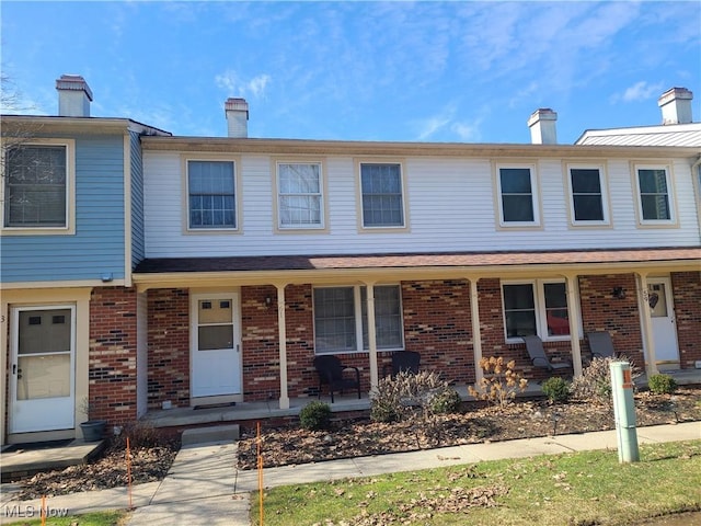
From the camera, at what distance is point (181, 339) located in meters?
9.12

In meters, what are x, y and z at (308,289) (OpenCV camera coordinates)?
(-0.89, 0.57, 9.80)

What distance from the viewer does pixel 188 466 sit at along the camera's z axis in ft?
20.8

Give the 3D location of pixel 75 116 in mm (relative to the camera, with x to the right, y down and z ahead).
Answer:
(-5143, -2730, 8656)

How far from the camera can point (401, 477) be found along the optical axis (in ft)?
17.8

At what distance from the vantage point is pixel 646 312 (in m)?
10.1

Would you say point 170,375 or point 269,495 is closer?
point 269,495

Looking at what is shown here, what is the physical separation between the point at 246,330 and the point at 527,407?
18.2 feet

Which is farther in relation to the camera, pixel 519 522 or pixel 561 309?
pixel 561 309

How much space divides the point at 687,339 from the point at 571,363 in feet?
10.2

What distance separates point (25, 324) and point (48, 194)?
226cm

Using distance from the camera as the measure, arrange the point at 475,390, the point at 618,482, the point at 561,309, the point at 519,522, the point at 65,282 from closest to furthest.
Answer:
the point at 519,522 → the point at 618,482 → the point at 65,282 → the point at 475,390 → the point at 561,309

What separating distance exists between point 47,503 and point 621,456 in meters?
6.72

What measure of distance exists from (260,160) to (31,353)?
5.53 metres

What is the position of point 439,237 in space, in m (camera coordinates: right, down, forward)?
(2.03, -0.59, 10.55)

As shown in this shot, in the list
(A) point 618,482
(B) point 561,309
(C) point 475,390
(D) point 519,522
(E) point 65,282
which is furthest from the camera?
(B) point 561,309

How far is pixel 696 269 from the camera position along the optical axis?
10008 mm

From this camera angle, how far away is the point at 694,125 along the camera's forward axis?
1282 cm

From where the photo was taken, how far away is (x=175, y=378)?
29.6 feet

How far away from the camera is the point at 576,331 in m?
9.83

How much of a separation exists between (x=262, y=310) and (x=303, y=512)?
5342mm

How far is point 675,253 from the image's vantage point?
34.8ft

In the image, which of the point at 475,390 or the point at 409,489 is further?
the point at 475,390
